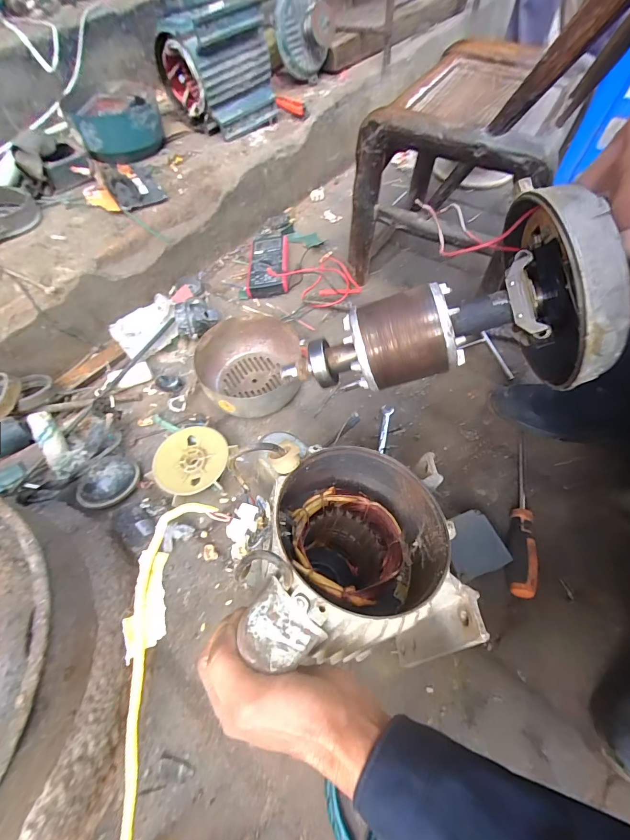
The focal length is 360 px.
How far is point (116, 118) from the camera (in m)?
0.793
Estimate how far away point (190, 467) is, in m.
0.533
